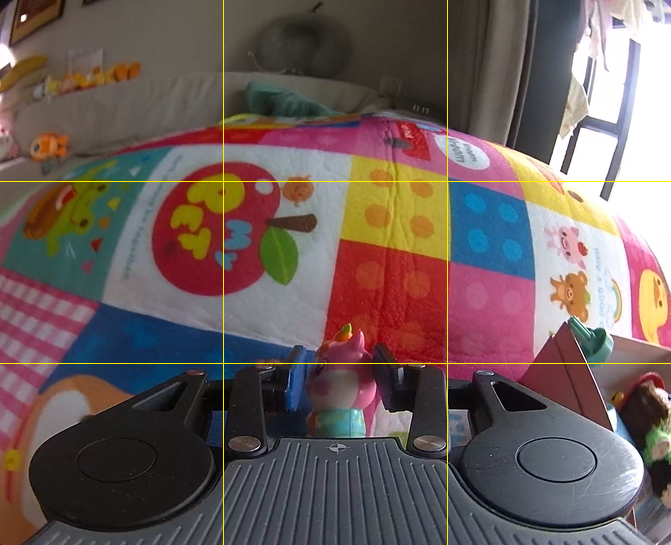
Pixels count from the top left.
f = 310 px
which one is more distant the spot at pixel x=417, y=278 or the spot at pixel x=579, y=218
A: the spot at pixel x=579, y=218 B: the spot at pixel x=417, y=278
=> A
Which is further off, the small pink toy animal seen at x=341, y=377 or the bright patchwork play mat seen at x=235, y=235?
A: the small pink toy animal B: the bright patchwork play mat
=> B
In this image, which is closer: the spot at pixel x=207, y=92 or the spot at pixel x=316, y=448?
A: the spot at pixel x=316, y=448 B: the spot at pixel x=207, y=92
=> A
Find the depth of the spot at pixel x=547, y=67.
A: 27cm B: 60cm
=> B
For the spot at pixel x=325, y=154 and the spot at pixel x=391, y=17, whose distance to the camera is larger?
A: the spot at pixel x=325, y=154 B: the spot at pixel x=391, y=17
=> B
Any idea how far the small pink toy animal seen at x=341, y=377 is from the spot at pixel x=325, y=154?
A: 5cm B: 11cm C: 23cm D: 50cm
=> C
